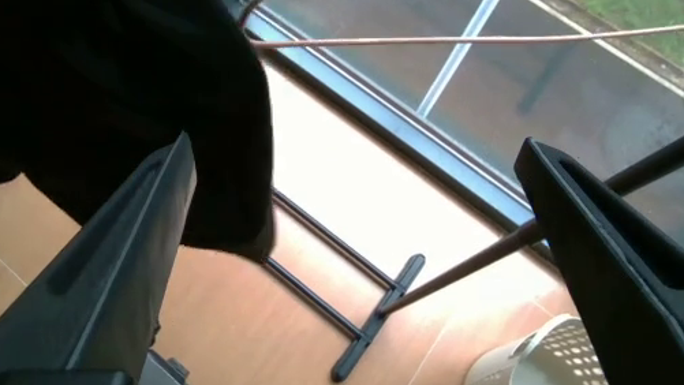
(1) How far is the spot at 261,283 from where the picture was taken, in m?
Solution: 1.187
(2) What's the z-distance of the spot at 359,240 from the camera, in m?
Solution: 1.275
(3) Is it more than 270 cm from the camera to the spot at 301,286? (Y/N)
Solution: N
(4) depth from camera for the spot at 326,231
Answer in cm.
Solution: 125.7
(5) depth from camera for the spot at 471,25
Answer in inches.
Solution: 45.1
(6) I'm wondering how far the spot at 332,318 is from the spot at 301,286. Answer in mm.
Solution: 120
